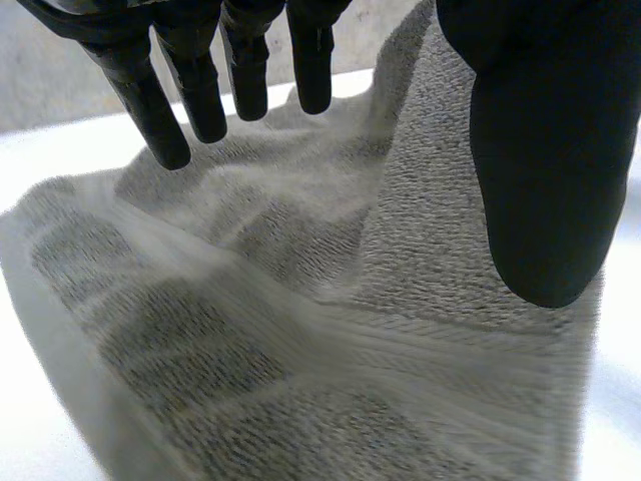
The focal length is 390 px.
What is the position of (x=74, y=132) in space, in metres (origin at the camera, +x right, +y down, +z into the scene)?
(-0.362, -0.163, 0.572)

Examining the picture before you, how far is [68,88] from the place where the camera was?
0.630 m

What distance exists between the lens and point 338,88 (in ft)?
2.294

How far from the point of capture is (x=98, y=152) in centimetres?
46.1

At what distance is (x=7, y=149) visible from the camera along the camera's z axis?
20.59 inches

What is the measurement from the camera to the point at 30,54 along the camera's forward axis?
1.933ft

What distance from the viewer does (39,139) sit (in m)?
0.554

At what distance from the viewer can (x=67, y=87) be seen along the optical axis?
0.628 m

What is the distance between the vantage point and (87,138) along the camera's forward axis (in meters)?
0.530

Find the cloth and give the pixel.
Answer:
[301, 301]

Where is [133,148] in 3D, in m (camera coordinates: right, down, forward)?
(-0.221, -0.112, 0.461)
